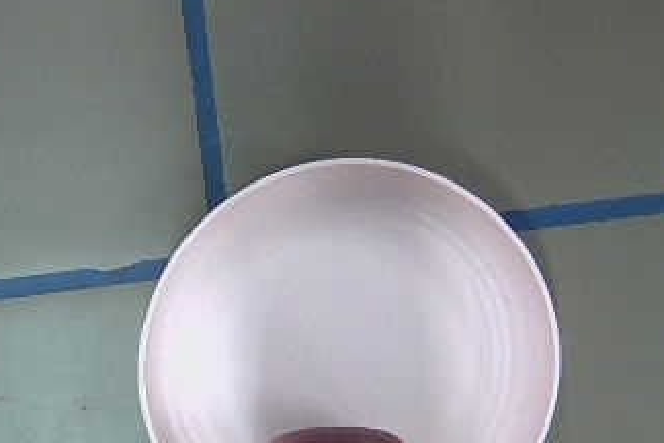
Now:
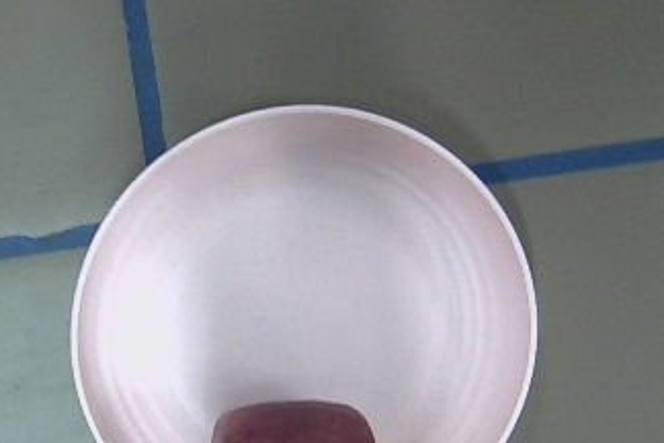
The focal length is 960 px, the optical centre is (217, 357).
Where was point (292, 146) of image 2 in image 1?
[341, 194]
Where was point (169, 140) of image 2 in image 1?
[229, 185]
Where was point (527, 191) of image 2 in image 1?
[553, 238]
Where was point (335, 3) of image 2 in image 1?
[382, 67]
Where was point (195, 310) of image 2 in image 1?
[249, 341]
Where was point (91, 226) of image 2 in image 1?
[156, 262]
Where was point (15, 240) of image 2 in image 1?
[86, 275]
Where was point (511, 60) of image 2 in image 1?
[540, 121]
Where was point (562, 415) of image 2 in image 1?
out of view
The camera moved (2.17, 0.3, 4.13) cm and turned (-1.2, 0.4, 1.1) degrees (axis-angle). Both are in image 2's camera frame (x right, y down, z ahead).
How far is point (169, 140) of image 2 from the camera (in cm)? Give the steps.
Same point in image 1: (229, 185)
Lens distortion: small
Without the rotation = (229, 185) rotated by (1.2, -0.4, -1.1) degrees = (219, 164)
Parallax in x = 219 − 169 = 50 px
Pixels from centre = 219 − 217 = 2 px
Depth = (focal length × move right − pixels from centre × move ahead) / parallax = (960 × 2.17 − 2 × 4.13) / 50 = (2083.2 − 8.26) / 50 = 2074.94 / 50 = 41.5 cm
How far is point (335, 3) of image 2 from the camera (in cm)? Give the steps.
Same point in image 1: (382, 67)
Lens distortion: small
Without the rotation = (382, 67) rotated by (1.2, -0.4, -1.1) degrees = (370, 42)
Parallax in y = 42 − 3 = 39 px
Pixels from centre = 42 − 357 = -315 px
Depth = (focal length × move down − pixels from centre × move ahead) / parallax = (960 × 0.3 − (-315) × 4.13) / 39 = (288 − (-1300.95)) / 39 = 1588.95 / 39 = 40.7 cm
